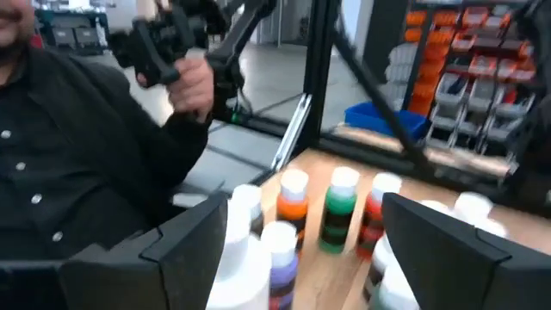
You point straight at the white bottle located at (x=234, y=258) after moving 1.1 inches left and 1.0 inches down.
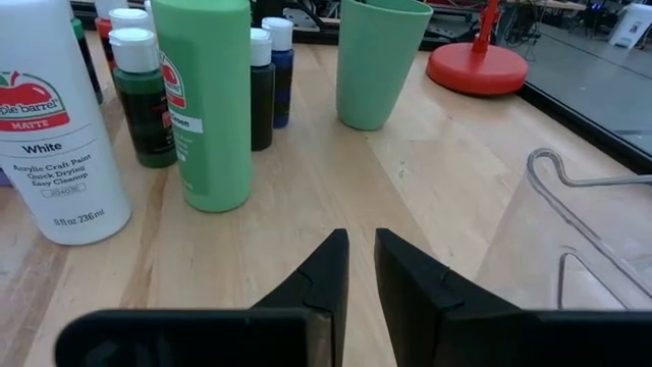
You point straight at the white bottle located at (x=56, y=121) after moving 5.4 inches left and 1.2 inches up.
